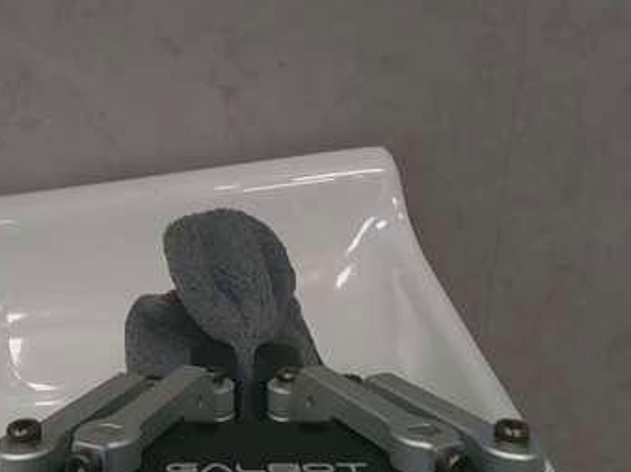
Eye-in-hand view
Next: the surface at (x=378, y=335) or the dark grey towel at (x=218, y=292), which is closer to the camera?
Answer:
dark grey towel at (x=218, y=292)
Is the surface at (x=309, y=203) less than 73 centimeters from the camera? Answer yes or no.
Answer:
yes
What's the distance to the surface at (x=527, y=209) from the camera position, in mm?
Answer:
466
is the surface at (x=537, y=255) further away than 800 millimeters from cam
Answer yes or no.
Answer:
no
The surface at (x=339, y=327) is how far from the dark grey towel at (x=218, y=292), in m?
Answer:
0.17
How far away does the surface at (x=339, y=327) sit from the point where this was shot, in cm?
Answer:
36
